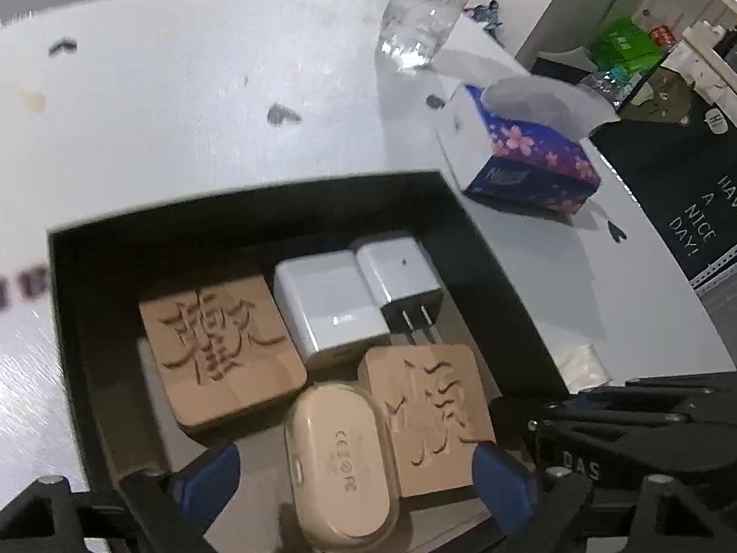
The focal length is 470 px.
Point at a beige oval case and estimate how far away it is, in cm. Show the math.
Position in the image: (344, 489)
Opposite edges: (291, 476), (393, 462)
Span in pixels = √((393 - 291)² + (476 - 462)²) = 103 px
Physical span ≈ 4.3 cm
Distance from the camera = focal length × physical span / span in pixels = 470 × 4.3 / 103 = 19.6 cm
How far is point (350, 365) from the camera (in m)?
0.25
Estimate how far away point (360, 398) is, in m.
0.20
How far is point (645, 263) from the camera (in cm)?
39.8
